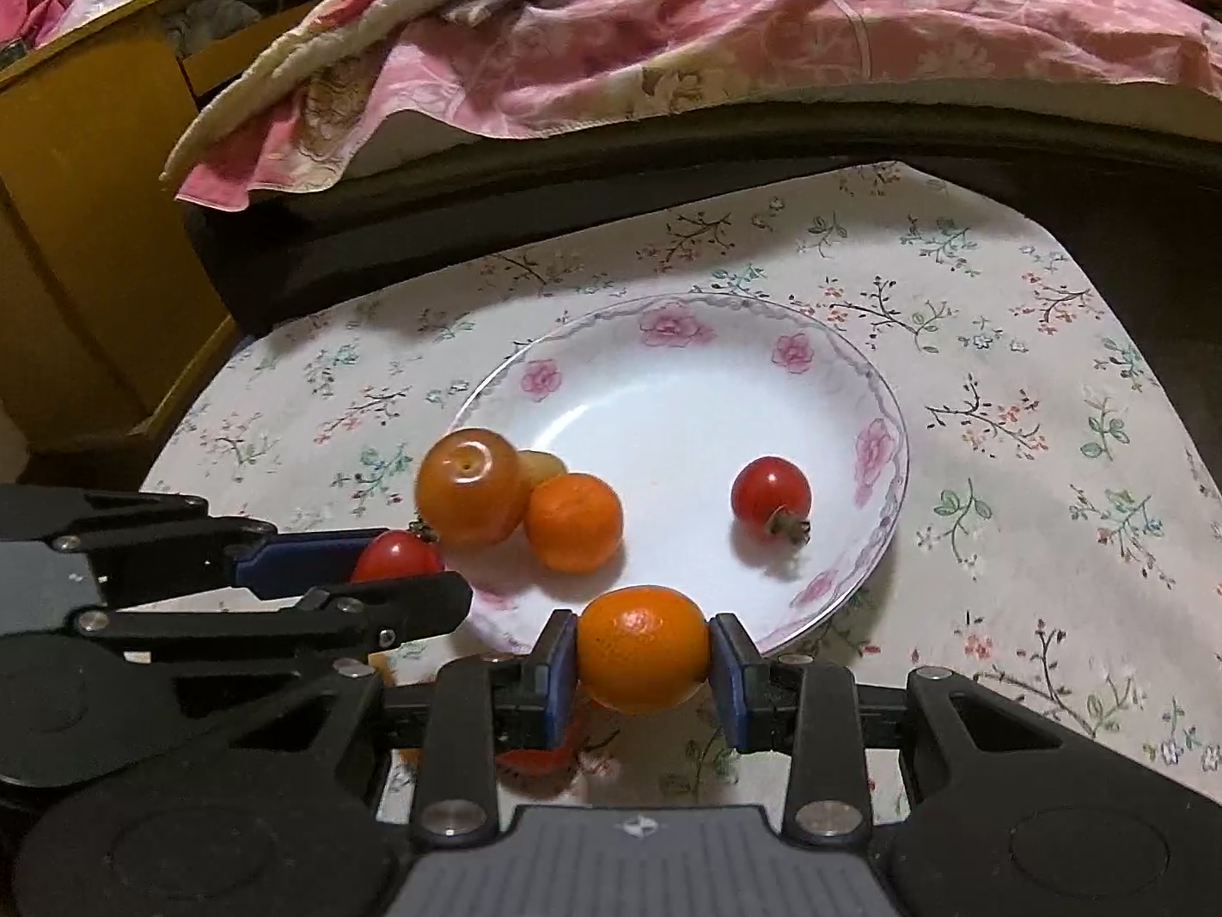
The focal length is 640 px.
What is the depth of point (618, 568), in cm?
23.8
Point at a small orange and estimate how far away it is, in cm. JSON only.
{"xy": [643, 648], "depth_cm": 12.9}
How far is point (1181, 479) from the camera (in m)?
0.202
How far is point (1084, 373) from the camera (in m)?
0.248
